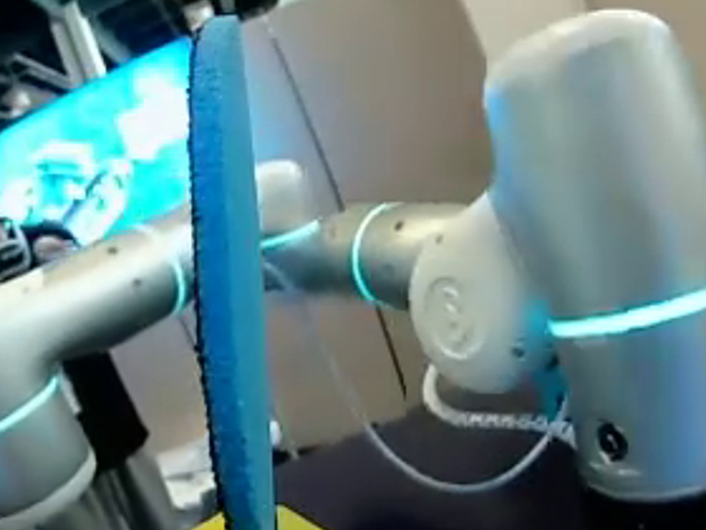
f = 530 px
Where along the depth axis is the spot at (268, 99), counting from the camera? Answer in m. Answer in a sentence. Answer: From where the picture was taken, the spot at (268, 99) is about 1.94m away.
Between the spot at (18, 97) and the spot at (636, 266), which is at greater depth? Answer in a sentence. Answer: Seen from the camera, of the spot at (18, 97) and the spot at (636, 266) the further one is the spot at (18, 97).
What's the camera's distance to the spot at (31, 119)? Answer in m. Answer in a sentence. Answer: The distance from the camera to the spot at (31, 119) is 1.54m.
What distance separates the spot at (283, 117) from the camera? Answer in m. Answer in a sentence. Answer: The spot at (283, 117) has a depth from the camera of 1.95m.
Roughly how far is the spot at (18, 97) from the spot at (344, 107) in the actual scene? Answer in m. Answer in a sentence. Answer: The distance of the spot at (18, 97) from the spot at (344, 107) is about 5.45m.
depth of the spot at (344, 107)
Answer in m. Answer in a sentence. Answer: The z-distance from the camera to the spot at (344, 107) is 1.90m.
